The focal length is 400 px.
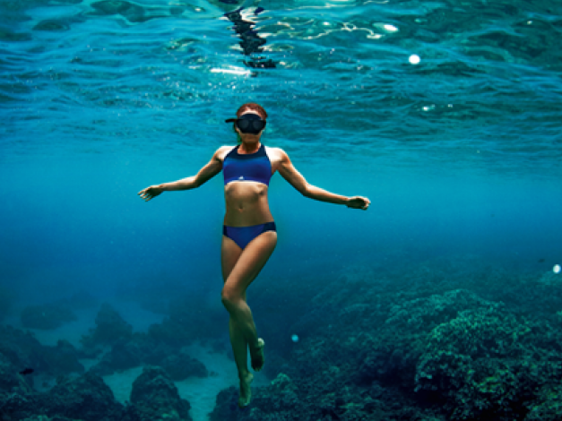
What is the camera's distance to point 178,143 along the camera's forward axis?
2824cm

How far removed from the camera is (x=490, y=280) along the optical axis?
2140 centimetres

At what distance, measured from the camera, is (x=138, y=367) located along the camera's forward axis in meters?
16.7

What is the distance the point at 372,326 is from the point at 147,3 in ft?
38.9

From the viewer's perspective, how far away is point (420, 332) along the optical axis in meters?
11.4

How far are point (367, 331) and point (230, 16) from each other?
10.4m

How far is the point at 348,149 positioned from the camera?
28749mm

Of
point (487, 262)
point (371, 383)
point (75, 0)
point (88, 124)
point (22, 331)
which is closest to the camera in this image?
point (75, 0)

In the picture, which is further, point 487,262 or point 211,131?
point 487,262

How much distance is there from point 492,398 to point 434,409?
134cm

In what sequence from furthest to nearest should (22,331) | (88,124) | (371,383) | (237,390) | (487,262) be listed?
(487,262) > (88,124) > (22,331) > (237,390) > (371,383)

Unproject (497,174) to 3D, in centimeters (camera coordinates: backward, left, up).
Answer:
(-4258, -2250, 380)

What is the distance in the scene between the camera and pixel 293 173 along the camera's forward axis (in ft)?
13.1

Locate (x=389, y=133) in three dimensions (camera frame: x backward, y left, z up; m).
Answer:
(-22.24, -5.95, 4.23)

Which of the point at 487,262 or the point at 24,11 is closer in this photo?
the point at 24,11

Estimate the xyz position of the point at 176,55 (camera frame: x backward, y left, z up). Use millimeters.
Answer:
(-11121, 2960, 4352)

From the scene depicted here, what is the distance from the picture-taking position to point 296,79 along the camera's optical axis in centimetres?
1297

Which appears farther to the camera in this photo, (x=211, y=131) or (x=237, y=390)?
(x=211, y=131)

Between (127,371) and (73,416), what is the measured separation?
257 inches

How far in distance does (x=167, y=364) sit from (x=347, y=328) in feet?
23.6

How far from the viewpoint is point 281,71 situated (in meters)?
12.3

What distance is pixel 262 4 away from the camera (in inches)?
316

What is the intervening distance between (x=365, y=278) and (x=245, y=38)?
15483 millimetres
